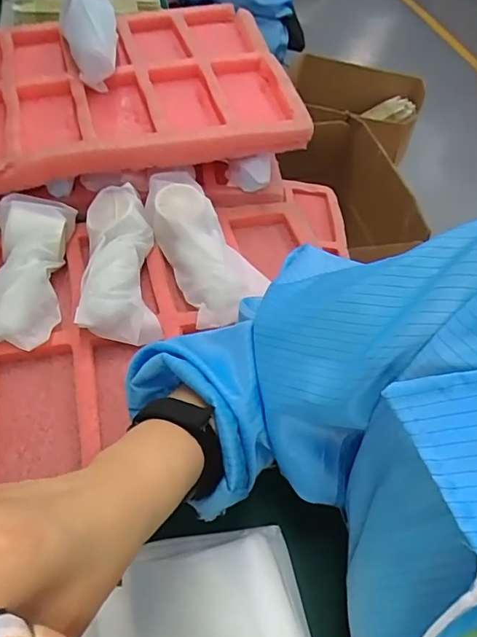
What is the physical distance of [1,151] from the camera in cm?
51.6

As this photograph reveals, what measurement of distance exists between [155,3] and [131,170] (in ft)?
1.883

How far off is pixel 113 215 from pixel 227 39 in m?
0.340

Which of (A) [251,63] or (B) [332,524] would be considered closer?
(B) [332,524]

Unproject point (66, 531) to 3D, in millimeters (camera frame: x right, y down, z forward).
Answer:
(-72, 89, 193)

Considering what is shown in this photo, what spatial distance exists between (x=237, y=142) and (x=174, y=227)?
0.126 m

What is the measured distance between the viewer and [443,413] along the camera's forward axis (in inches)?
7.47

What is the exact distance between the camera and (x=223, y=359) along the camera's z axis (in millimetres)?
343

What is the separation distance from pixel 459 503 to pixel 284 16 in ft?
4.582

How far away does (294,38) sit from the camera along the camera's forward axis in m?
1.376

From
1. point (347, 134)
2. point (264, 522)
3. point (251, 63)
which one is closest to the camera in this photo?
point (264, 522)

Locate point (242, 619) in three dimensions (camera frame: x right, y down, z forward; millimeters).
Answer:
(3, 210, 325)

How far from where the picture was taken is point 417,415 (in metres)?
0.194

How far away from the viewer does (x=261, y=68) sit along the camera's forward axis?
2.162 ft

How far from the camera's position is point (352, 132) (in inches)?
48.37

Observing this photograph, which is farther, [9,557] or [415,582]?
[415,582]

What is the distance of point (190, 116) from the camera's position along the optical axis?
583mm

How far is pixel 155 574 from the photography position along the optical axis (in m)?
0.340

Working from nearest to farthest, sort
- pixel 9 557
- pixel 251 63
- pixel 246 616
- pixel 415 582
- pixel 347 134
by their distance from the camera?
pixel 9 557
pixel 415 582
pixel 246 616
pixel 251 63
pixel 347 134

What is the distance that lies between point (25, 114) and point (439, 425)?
590 mm

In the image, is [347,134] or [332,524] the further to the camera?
[347,134]

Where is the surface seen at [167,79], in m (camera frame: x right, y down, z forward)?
(-0.091, -0.299, 0.631)

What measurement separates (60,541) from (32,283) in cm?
32.9
